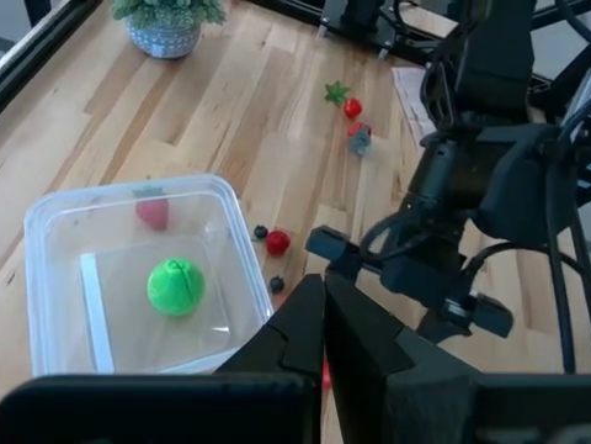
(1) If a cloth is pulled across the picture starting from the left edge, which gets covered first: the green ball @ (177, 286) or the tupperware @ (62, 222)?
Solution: The tupperware
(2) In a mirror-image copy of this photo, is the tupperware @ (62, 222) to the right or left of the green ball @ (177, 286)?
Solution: Right
